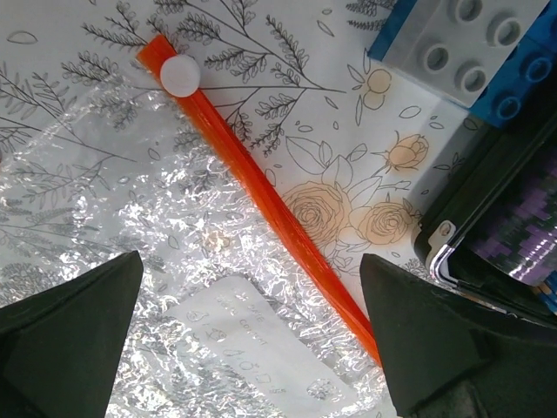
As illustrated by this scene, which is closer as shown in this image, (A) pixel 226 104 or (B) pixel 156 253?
(A) pixel 226 104

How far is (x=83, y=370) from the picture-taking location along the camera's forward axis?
96 millimetres

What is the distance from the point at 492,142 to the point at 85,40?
0.590ft

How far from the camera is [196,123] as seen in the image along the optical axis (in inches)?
6.42

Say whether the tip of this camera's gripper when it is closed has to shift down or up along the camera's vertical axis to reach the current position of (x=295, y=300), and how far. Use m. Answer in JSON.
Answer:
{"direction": "down", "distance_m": 0.033}

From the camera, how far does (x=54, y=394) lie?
8.2cm

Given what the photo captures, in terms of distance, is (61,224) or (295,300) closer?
(61,224)

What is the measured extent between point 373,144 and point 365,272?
65 millimetres

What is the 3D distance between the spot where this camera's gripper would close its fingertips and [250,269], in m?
0.06

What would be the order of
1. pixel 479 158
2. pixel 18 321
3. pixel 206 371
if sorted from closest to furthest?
1. pixel 18 321
2. pixel 479 158
3. pixel 206 371

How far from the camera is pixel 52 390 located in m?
0.08

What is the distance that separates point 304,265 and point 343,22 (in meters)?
0.12

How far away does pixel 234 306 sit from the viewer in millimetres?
220

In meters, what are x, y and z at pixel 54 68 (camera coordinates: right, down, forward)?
(-0.094, -0.059, 0.151)

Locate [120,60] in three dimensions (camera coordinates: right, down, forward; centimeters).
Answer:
(-6.6, -6.2, 15.2)

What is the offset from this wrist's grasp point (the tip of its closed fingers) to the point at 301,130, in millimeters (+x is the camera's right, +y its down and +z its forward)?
(22, -57, 26)

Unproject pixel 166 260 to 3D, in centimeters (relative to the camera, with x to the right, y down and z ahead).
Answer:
(-6.1, 2.8, 20.1)

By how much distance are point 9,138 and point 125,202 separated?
5.9 cm

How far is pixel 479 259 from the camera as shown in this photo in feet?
0.57

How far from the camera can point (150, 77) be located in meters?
0.16

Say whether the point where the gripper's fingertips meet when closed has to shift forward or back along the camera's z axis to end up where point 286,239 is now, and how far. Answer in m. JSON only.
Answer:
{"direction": "forward", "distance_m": 0.049}

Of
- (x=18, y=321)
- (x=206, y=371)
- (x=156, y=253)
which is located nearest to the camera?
(x=18, y=321)

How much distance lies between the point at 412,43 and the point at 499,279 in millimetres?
116

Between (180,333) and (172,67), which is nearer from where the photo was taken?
(172,67)

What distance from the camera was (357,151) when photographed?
0.18m

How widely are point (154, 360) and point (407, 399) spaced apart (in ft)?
0.59

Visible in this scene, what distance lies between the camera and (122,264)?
12.4cm
